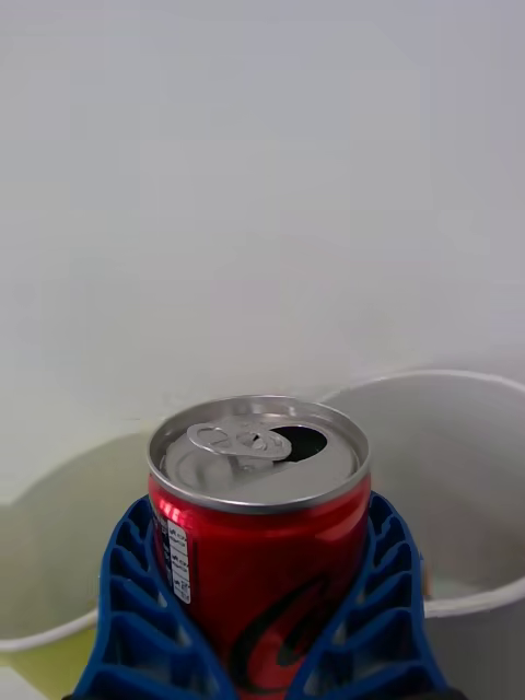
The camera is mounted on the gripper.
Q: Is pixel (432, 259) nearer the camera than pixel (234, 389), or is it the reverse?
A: Pixel (432, 259) is in front.
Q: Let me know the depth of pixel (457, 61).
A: I'd say 28.1cm.
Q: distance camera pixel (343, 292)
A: Roughly 33.5cm from the viewpoint.
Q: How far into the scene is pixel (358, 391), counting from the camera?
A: Approximately 35.0cm.
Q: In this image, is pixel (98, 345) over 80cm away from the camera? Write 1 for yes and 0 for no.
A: 0
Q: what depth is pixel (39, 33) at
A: Roughly 30.8cm.
